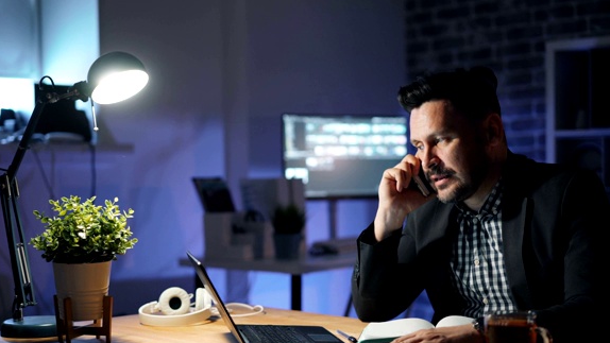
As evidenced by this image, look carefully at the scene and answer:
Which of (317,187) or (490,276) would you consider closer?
(490,276)

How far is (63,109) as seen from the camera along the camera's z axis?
12.9 ft

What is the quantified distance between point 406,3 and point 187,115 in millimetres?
1863

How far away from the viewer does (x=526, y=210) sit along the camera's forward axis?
2.15m

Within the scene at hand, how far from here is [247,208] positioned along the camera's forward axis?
4.29 m

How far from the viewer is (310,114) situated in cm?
468

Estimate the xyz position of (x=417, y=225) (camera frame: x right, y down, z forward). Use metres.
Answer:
(0.29, 0.14, 2.41)

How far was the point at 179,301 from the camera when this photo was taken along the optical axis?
244 cm

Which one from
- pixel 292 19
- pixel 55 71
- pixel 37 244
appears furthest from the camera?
pixel 292 19

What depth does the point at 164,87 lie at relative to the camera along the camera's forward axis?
4384 mm

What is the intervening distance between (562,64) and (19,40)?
8.60 ft

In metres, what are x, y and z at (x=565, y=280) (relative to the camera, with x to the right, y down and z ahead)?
(0.57, 0.24, 2.02)

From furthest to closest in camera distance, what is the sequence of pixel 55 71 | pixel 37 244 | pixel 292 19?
pixel 292 19
pixel 55 71
pixel 37 244

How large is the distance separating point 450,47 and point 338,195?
1315 millimetres

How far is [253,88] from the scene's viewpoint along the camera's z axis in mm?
4775

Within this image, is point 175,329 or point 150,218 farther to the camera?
point 150,218

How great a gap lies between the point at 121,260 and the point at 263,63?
1.31m

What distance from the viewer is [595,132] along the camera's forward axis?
14.9ft

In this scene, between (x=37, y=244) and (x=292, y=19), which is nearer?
(x=37, y=244)

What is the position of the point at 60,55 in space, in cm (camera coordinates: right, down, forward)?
(-109, -52, 415)

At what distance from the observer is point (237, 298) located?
15.3ft

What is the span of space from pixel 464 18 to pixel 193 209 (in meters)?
2.04

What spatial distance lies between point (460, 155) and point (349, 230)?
3.17m
